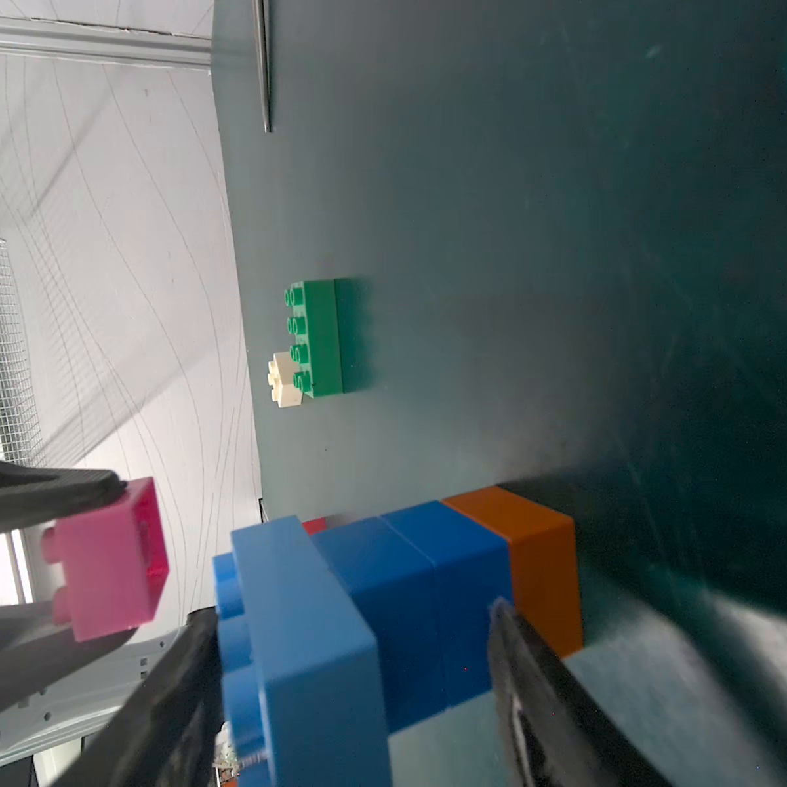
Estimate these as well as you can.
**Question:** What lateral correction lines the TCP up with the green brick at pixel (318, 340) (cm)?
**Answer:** In the left-right direction, the green brick at pixel (318, 340) is displaced from the claw by 1.7cm left.

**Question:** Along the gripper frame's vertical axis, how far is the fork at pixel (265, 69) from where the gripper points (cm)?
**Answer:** The TCP, moving up or down in the gripper's own frame to center on the fork at pixel (265, 69), needs to go 14.3cm up.

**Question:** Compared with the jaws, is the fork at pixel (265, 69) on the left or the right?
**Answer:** In the photo, the fork at pixel (265, 69) is found to the left of the gripper.

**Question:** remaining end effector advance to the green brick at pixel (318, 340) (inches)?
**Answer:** In the pointing direction, the distance still to close between the jaws and the green brick at pixel (318, 340) is 7.0in.

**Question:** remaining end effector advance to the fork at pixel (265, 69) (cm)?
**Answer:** The approach-axis offset between the TCP and the fork at pixel (265, 69) is 36.2cm.

